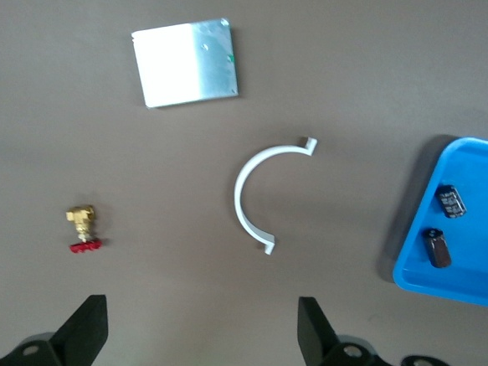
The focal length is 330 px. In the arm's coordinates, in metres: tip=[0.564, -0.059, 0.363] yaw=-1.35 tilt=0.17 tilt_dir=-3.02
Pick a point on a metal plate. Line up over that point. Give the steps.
Metal plate: pixel (185, 61)
Going straight down, the gripper lands at: (219, 171)
Offset right in the picture ≈ -0.042 m
Offset up in the picture ≈ 0.161 m
Picture right, in the arm's axes = (cos(yaw), sin(yaw)) = (cos(-1.35), sin(-1.35)) = (0.219, -0.976)
Picture up, in the arm's axes = (-sin(yaw), cos(yaw)) = (0.976, 0.219)
Move = offset right × picture right + offset up × picture up = -0.042 × (0.219, -0.976) + 0.161 × (0.976, 0.219) = (0.148, 0.076) m
New position = tip + move = (0.564, -0.059) + (0.148, 0.076) = (0.712, 0.017) m
Distance to move = √(0.148² + 0.076²) = 0.166 m
Lined up before moving (within 0.02 m)? 0.166 ≥ 0.02, so no
